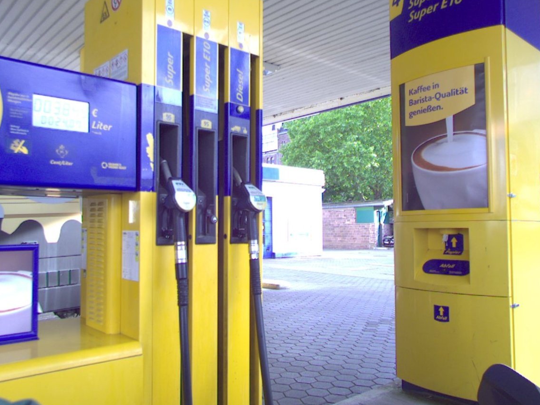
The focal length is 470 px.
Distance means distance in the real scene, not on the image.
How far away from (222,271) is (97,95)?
9265mm

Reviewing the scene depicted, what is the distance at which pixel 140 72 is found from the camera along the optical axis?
1433 millimetres

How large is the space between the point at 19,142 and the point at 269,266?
17.3m

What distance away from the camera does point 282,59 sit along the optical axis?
1.84 meters

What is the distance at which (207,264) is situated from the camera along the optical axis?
1043cm

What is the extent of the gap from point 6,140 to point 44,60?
28 cm

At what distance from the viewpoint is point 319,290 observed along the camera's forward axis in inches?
425

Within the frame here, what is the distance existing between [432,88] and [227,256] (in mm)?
7454

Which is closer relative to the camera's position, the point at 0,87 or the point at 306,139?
the point at 0,87

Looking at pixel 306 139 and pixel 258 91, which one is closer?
pixel 258 91

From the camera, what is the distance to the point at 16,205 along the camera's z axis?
474cm

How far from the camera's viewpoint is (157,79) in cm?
169

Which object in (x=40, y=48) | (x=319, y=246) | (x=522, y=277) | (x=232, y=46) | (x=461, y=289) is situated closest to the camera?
(x=40, y=48)

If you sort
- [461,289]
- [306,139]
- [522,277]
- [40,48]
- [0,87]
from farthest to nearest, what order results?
[306,139] > [522,277] > [461,289] > [0,87] > [40,48]

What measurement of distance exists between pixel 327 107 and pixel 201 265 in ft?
18.3

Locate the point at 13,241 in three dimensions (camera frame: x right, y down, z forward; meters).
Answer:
(-2.66, 0.39, 4.69)

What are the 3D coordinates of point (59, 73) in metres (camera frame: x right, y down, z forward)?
(-0.57, -0.33, 1.24)

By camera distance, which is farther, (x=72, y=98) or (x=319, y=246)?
(x=319, y=246)

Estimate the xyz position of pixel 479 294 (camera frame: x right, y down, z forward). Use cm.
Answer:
(485, 206, 1150)

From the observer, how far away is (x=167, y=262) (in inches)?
756

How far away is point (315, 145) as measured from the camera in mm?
42019

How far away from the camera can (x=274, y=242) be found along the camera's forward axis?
23.6m

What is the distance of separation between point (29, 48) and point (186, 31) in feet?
1.49
